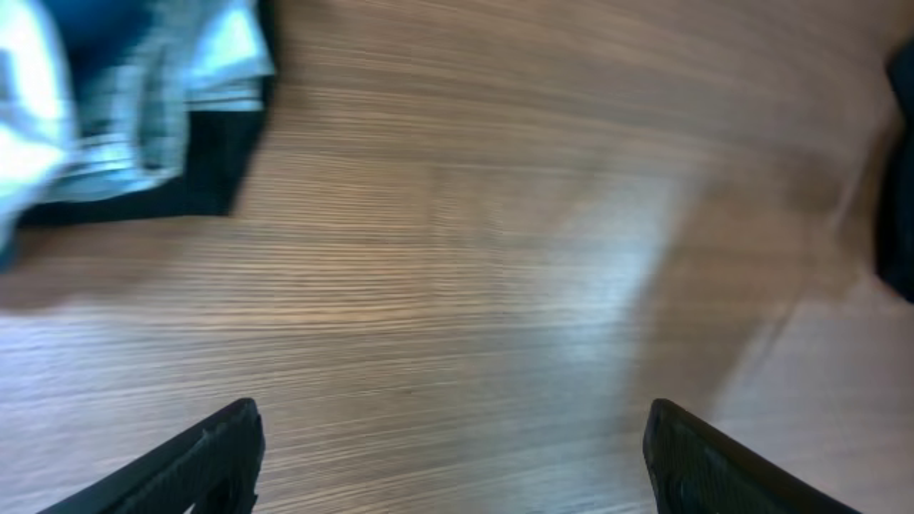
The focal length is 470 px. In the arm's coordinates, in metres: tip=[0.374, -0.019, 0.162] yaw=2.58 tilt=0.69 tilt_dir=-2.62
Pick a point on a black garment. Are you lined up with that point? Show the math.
Black garment: pixel (197, 193)
Going straight down, the gripper lands at: (339, 357)
Offset right in the image ≈ -0.074 m
Offset up in the image ≈ 0.080 m
Image right, in the arm's axes = (cos(yaw), sin(yaw)) = (cos(2.58), sin(2.58)) = (-0.846, 0.533)
Image up, in the arm's axes = (-sin(yaw), cos(yaw)) = (-0.533, -0.846)
Move = offset right × image right + offset up × image up = -0.074 × (-0.846, 0.533) + 0.080 × (-0.533, -0.846) = (0.020, -0.107) m
Target = tip + move = (0.374, -0.019) + (0.020, -0.107) = (0.394, -0.126) m
Distance to move = √(0.020² + (-0.107)²) = 0.109 m
Lined up (within 0.02 m)? 0.109 ≥ 0.02, so no
